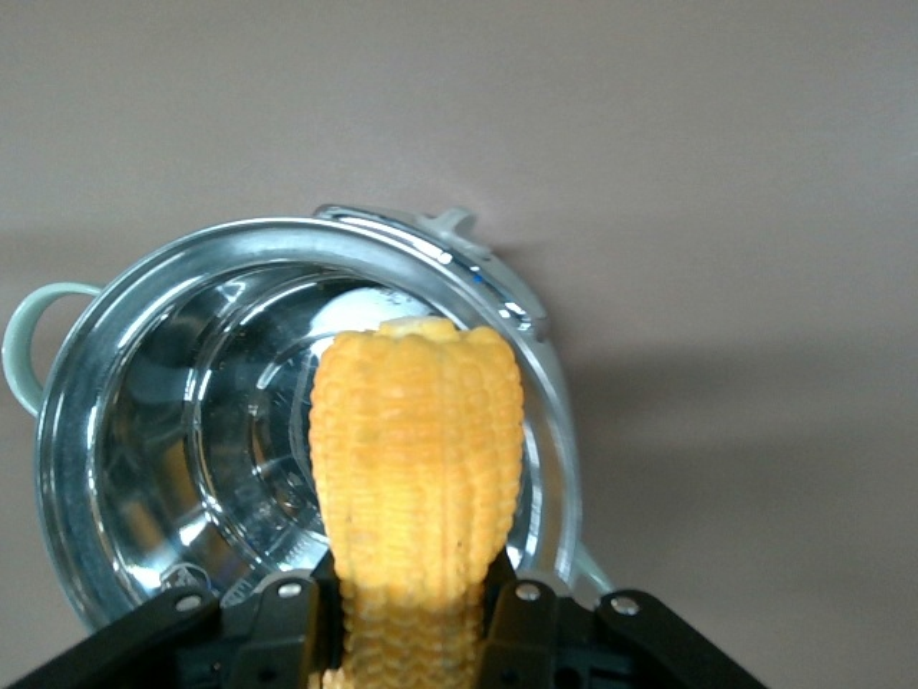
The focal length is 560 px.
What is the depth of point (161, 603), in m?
0.107
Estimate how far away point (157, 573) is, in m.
0.270
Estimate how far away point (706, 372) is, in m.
0.339
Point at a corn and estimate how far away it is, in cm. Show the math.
Location: (416, 416)
Endpoints: (320, 503), (515, 503)
Size in pixels = 515 - 320 = 195 px
True size ~ 4.3 cm
Distance from the camera = focal length * true size / size in pixels = 560 * 4.3 / 195 = 12.3 cm
